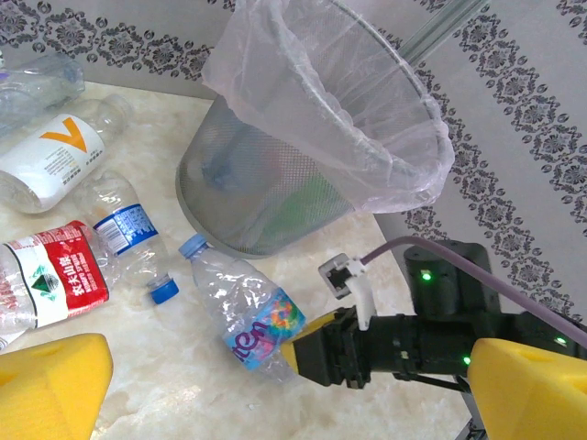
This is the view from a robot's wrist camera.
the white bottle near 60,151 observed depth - 36.9 cm
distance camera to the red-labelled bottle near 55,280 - 32.1 cm
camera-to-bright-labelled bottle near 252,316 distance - 40.2 cm
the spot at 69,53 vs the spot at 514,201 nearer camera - the spot at 69,53
